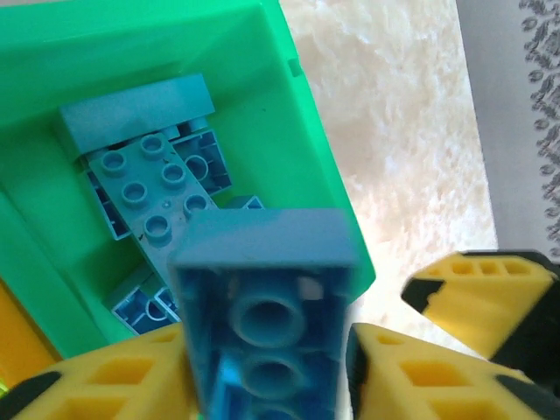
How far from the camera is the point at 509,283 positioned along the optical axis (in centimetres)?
15.7

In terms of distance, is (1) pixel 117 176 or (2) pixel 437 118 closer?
(1) pixel 117 176

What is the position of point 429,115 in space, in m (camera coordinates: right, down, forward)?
(0.157, -0.098, 0.347)

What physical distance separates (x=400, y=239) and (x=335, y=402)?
26.4 centimetres

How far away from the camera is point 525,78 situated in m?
0.404

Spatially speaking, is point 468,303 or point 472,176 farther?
point 472,176

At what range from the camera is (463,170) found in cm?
39.1

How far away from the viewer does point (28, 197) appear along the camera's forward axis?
14.6 centimetres

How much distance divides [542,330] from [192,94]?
0.200 metres

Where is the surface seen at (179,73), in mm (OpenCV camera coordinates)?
(-47, -69, 169)

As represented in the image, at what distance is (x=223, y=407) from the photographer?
78mm

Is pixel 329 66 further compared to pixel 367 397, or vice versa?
pixel 329 66

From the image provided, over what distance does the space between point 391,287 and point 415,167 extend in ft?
0.385

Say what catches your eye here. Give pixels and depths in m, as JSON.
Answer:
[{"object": "blue lego", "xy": [262, 289], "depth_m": 0.062}, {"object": "green container", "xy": [297, 114], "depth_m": 0.145}]

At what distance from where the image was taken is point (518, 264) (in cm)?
16.5

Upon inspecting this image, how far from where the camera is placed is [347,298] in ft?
0.205

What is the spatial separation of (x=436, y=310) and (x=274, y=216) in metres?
0.140

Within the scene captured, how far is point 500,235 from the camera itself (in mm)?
490
